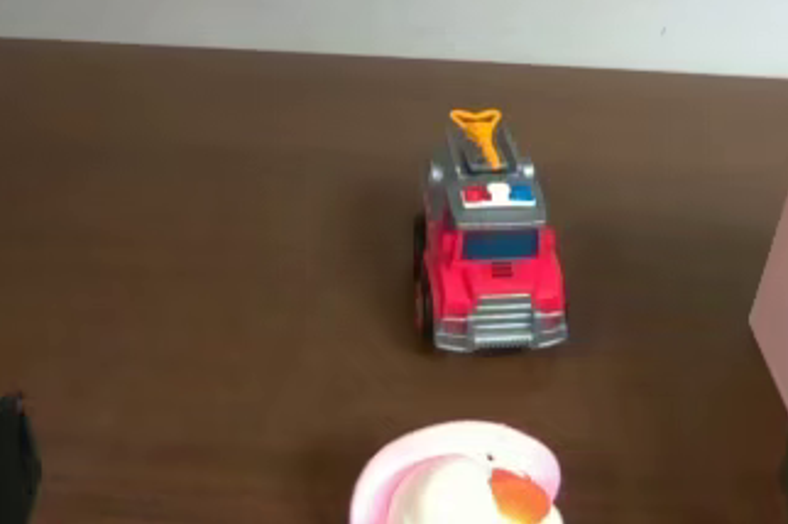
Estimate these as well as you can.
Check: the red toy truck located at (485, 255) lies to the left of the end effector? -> No.
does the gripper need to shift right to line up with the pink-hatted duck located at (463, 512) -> Yes.
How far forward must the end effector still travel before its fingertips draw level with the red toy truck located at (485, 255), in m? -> 0.211 m.
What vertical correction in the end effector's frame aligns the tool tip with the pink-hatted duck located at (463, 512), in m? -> 0.120 m down.
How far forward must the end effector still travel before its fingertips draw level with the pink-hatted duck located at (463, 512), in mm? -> 88 mm.
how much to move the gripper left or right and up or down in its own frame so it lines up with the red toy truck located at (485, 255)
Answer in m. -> 0.029 m right and 0.113 m down.
